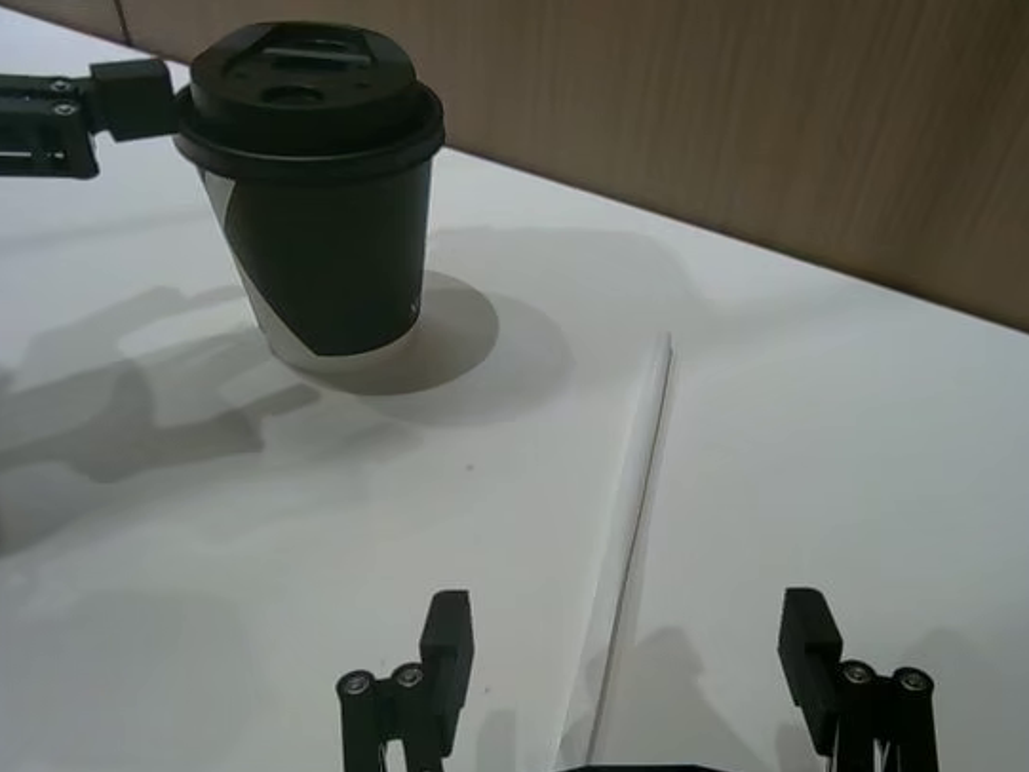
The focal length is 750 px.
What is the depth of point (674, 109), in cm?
38.3
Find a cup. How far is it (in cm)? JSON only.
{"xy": [312, 132], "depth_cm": 22.3}
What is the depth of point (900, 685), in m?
0.140
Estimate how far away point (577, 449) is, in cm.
28.1
